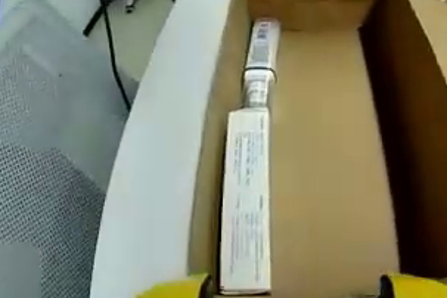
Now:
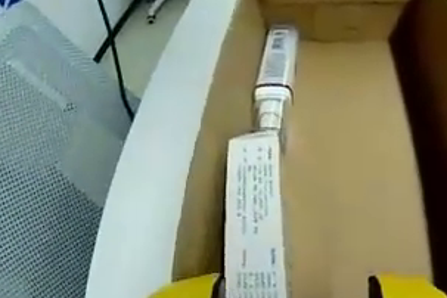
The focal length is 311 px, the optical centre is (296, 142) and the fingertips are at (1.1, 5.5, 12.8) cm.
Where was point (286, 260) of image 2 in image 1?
[270, 207]
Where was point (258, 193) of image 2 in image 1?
[251, 154]
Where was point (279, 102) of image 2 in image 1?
[264, 82]
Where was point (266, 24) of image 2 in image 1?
[251, 17]
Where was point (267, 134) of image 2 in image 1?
[259, 109]
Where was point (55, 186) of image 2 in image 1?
[64, 165]
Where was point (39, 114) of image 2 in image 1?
[49, 98]
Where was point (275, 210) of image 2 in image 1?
[263, 167]
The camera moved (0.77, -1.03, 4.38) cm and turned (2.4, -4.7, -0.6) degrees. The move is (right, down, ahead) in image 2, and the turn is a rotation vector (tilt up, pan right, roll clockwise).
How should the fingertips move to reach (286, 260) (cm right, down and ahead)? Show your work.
Same point in image 1: (270, 207)
Lens distortion: too large to triangulate
Depth ≈ 13.0 cm
Right of the camera ≈ -0.4 cm
Down from the camera ≈ 5.2 cm
Offset = (right, down, depth) - fingertips = (-0.4, 5.2, 13.0) - (1.1, 5.5, 12.8) = (-1.5, -0.3, 0.2) cm
Between the fingers? yes
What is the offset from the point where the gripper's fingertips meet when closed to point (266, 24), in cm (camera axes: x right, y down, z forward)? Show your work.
Same point in image 1: (251, 17)
Lens distortion: too large to triangulate
Depth ≈ 27.8 cm
Right of the camera ≈ -2.8 cm
Down from the camera ≈ -11.2 cm
Offset = (right, down, depth) - fingertips = (-2.8, -11.2, 27.8) - (1.1, 5.5, 12.8) = (-3.9, -16.7, 15.0) cm
Between the fingers? no
